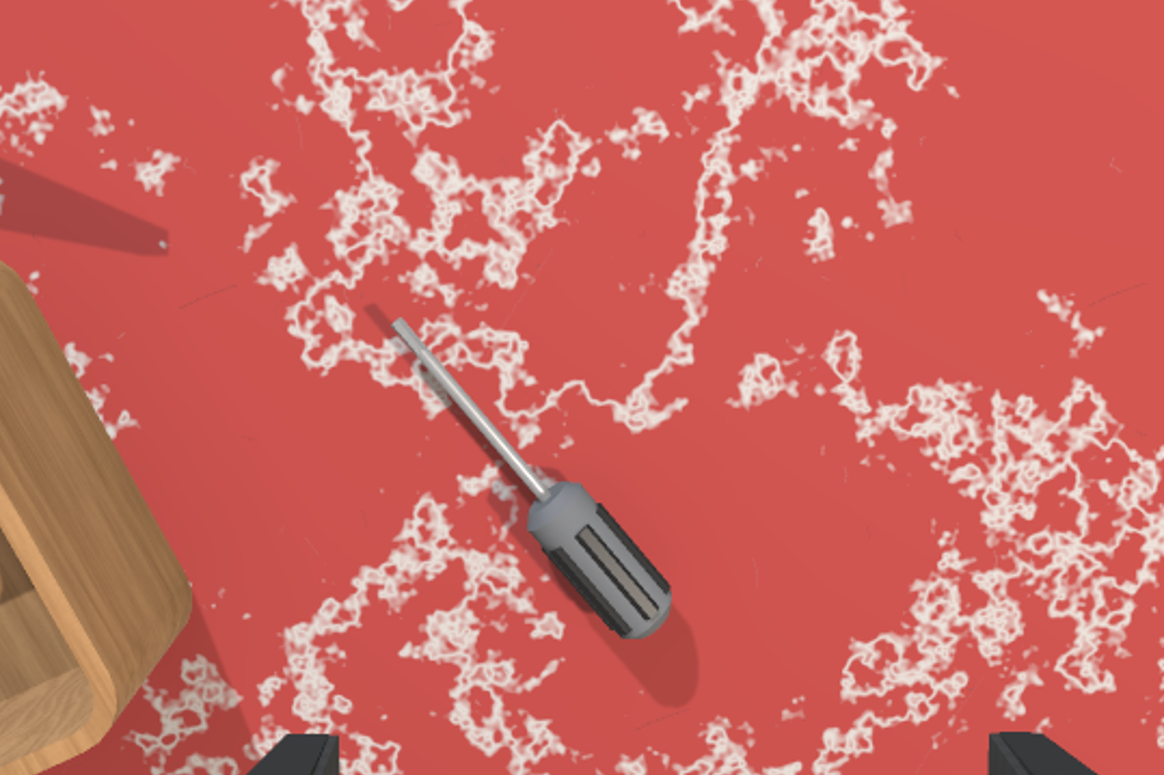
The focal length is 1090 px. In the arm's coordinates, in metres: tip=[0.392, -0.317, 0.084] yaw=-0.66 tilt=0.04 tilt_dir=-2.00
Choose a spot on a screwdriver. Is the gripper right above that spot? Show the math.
Screwdriver: pixel (573, 529)
Where the gripper would land: (604, 372)
Gap right in the image ≈ -0.008 m
Gap up in the image ≈ -0.037 m
Image right, in the arm's axes = (cos(yaw), sin(yaw)) = (cos(-0.66), sin(-0.66)) = (0.790, -0.613)
Image up, in the arm's axes = (-sin(yaw), cos(yaw)) = (0.613, 0.790)
Move = gap right × image right + gap up × image up = -0.008 × (0.790, -0.613) + (-0.037) × (0.613, 0.790) = (-0.029, -0.024) m
New position = tip + move = (0.392, -0.317) + (-0.029, -0.024) = (0.363, -0.341) m
Length of the move = √((-0.029)² + (-0.024)²) = 0.038 m
Lined up (within 0.02 m)? 0.038 ≥ 0.02, so no
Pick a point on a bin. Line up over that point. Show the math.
Bin: pixel (59, 514)
Where the gripper would land: (604, 372)
Gap right in the image ≈ -0.128 m
Gap up in the image ≈ -0.025 m
Image right, in the arm's axes = (cos(yaw), sin(yaw)) = (cos(-0.66), sin(-0.66)) = (0.790, -0.613)
Image up, in the arm's axes = (-sin(yaw), cos(yaw)) = (0.613, 0.790)
Move = gap right × image right + gap up × image up = -0.128 × (0.790, -0.613) + (-0.025) × (0.613, 0.790) = (-0.116, 0.059) m
New position = tip + move = (0.392, -0.317) + (-0.116, 0.059) = (0.276, -0.258) m
Length of the move = √((-0.116)² + 0.059²) = 0.130 m
Lined up before moving (within 0.02 m)? 0.130 ≥ 0.02, so no
